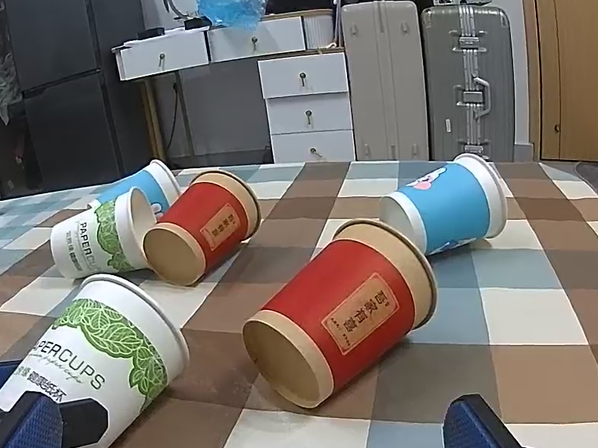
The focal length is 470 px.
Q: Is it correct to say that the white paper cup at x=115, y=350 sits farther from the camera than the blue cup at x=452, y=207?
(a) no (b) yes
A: a
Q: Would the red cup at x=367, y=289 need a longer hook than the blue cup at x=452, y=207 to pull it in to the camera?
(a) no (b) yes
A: a
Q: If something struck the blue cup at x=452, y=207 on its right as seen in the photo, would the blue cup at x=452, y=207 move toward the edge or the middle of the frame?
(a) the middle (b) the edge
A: a
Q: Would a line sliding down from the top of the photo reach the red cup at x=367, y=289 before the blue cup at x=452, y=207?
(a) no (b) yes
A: a
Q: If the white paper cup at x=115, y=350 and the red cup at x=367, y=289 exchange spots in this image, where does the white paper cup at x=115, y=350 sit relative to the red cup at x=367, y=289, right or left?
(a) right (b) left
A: a
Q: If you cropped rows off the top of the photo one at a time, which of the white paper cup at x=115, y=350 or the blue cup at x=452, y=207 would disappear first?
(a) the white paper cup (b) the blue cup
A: b
